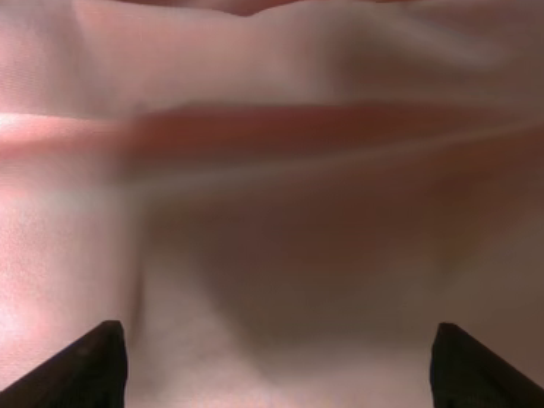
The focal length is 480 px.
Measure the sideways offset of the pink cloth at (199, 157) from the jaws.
1.8cm to the left
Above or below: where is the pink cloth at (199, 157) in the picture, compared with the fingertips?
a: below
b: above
b: above
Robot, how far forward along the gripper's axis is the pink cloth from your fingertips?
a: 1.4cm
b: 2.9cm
b: 2.9cm
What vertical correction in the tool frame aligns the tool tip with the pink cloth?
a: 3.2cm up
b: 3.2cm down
a: 3.2cm up
